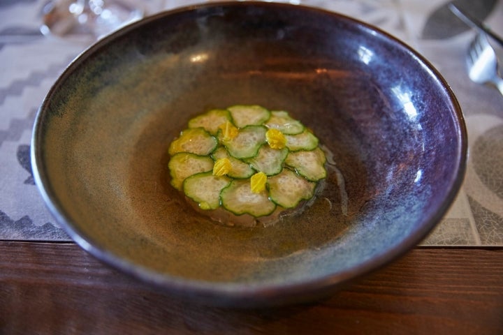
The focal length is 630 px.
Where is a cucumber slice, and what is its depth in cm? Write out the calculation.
Position in the image: (246, 199)
Edges: (221, 191), (274, 209)
Span in the image = √((274 − 221)² + (209 − 191)²) = 56 px
True span ≈ 3.1 cm
Distance from the camera = focal length × true span ÷ span in the image = 630 × 3.1 ÷ 56 = 34.9 cm
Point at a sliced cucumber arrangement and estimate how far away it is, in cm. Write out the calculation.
Position in the image: (246, 160)
Edges: (170, 158), (323, 165)
Span in the image = √((323 − 170)² + (165 − 158)²) = 153 px
True span ≈ 9.1 cm
Distance from the camera = focal length × true span ÷ span in the image = 630 × 9.1 ÷ 153 = 37.5 cm
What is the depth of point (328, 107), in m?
0.409
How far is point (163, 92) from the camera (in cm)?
41.1
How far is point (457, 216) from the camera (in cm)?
35.6
